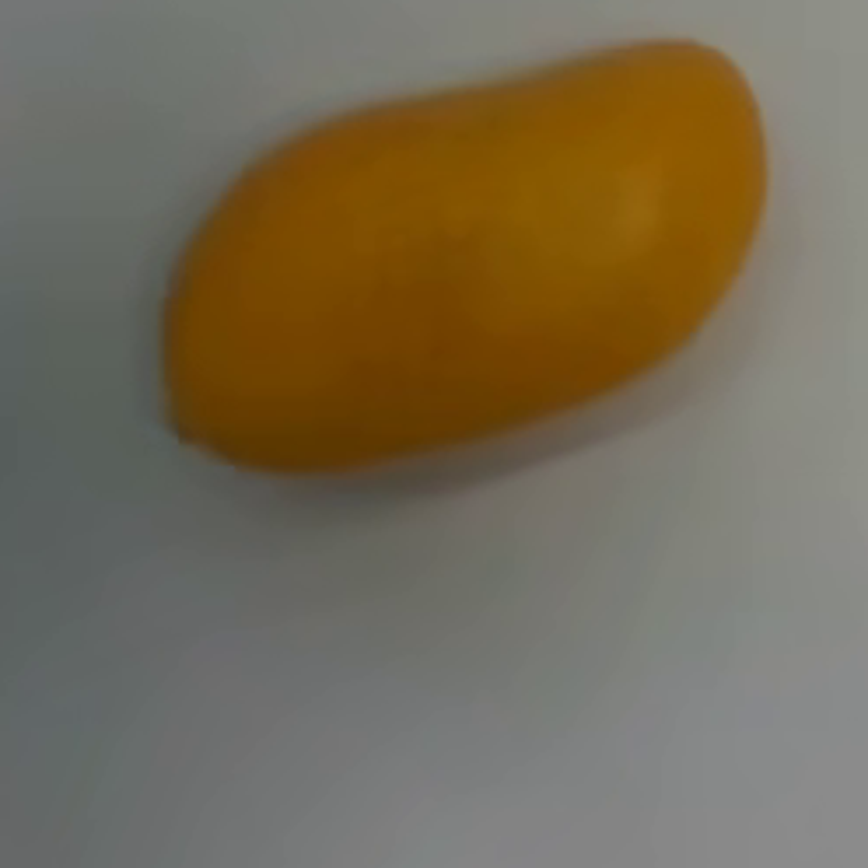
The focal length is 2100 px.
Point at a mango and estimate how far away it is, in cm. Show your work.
Location: (467, 250)
Opposite edges: (162, 337), (764, 191)
Size in the image = √((764 - 162)² + (337 - 191)²) = 619 px
Physical size ≈ 11.2 cm
Depth = focal length · physical size / size in the image = 2100 · 11.2 / 619 = 38.0 cm
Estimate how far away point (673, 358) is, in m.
0.406
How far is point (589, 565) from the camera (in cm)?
40.6
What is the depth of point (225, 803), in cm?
42.0
